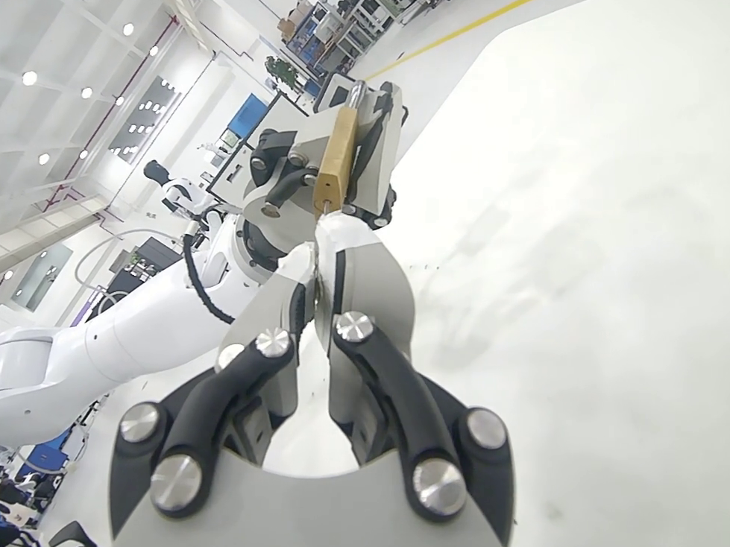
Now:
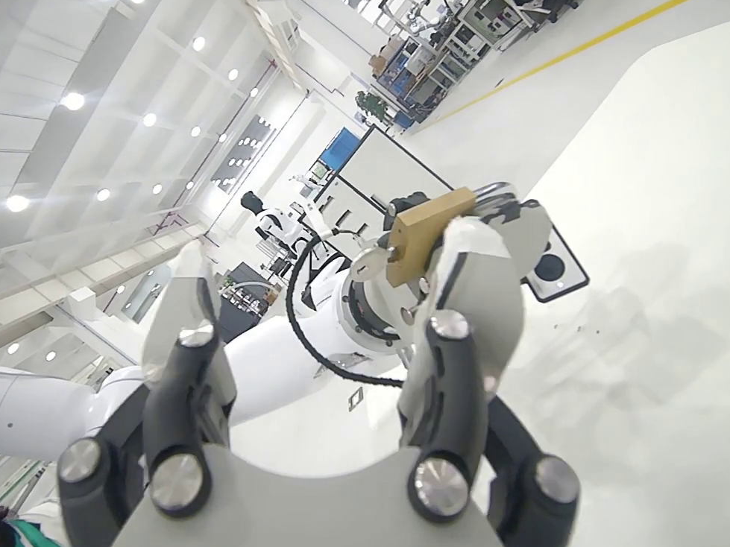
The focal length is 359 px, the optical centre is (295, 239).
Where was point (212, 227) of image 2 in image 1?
[113, 201]
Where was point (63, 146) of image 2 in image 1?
out of view
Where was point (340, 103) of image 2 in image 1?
[249, 67]
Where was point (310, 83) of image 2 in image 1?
[217, 44]
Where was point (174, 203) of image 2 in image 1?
[66, 175]
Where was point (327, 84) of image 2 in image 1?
[235, 46]
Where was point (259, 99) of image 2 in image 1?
[160, 59]
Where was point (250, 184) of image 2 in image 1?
[154, 153]
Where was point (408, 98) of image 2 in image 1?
[317, 66]
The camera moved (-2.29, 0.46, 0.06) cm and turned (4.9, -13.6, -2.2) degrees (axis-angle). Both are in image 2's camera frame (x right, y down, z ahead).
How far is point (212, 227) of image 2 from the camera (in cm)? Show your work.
In image 1: (113, 201)
Lens distortion: small
With the camera's turn undone = (113, 201) rotated by (-4.9, 13.6, 2.2) degrees = (212, 229)
Parallax in y = 229 − 227 = 2 px, too small to triangulate
Depth ≈ 587.7 cm
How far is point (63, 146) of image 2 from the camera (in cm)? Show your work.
In image 1: out of view, so can't triangulate
Depth ≈ 362.9 cm
